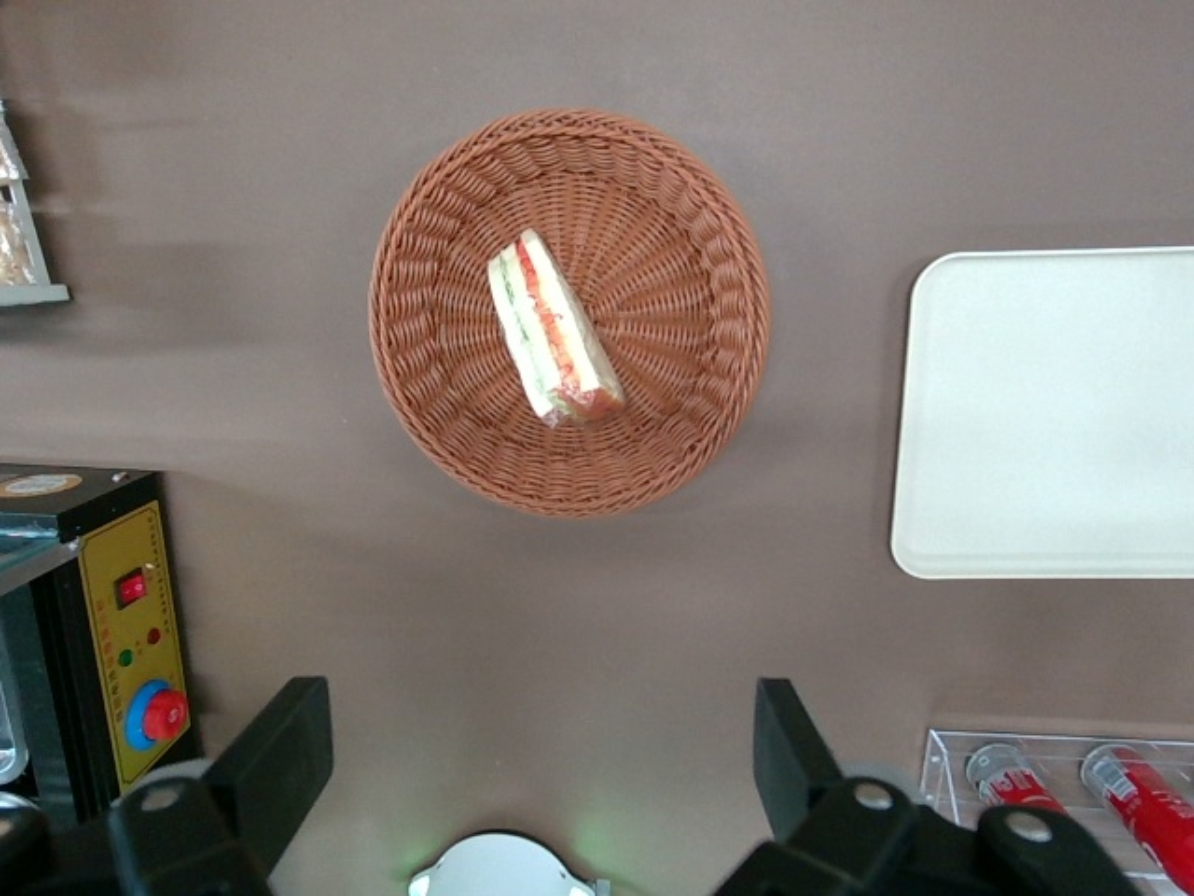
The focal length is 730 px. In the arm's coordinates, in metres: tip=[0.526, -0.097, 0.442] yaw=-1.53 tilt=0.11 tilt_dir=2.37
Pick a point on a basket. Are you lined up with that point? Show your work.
Basket: pixel (653, 243)
Going straight down, the gripper lands at: (624, 394)
Error right in the picture: about 0.023 m
Error up in the picture: about 0.117 m
Picture right, in the arm's axes = (cos(yaw), sin(yaw)) = (cos(-1.53), sin(-1.53)) = (0.041, -0.999)
Picture up, in the arm's axes = (-sin(yaw), cos(yaw)) = (0.999, 0.041)
Move = error right * picture right + error up * picture up = 0.023 * (0.041, -0.999) + 0.117 * (0.999, 0.041) = (0.118, -0.018) m
Target = tip + move = (0.526, -0.097) + (0.118, -0.018) = (0.644, -0.115) m
Distance to move = sqrt(0.118^2 + (-0.018)^2) = 0.119 m
Lined up (within 0.02 m)? 0.119 >= 0.02, so no
